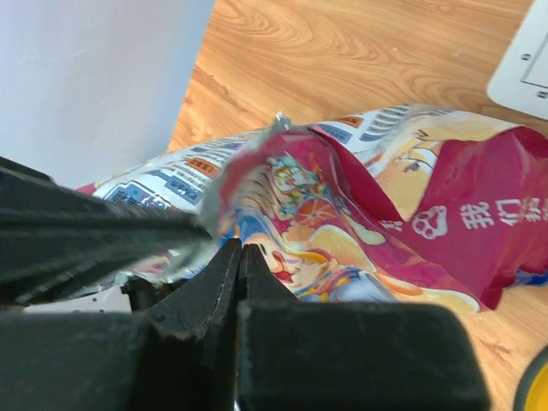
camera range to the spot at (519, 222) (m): 0.22
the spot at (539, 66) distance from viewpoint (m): 0.30
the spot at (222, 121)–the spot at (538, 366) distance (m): 0.49
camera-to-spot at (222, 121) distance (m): 0.59
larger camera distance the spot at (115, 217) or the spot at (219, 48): spot at (219, 48)
